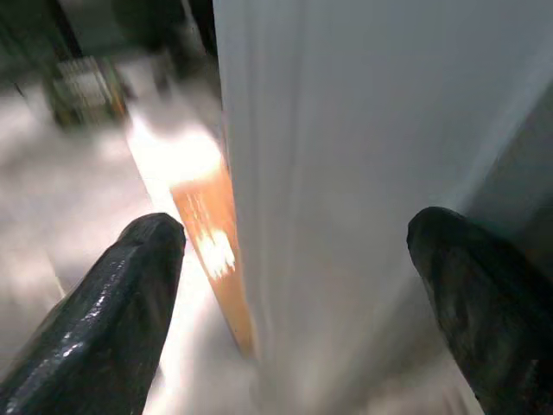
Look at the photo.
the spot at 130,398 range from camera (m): 0.067
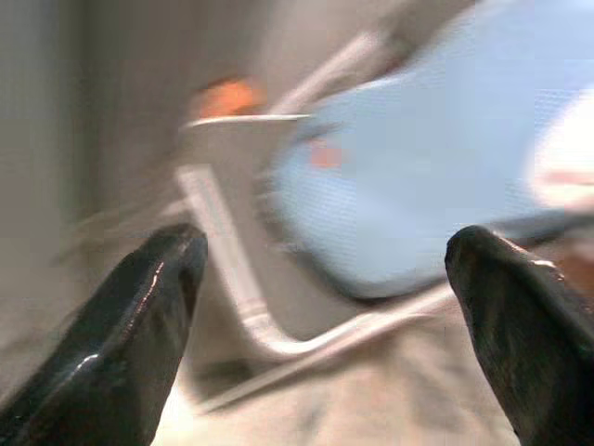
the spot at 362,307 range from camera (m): 0.533
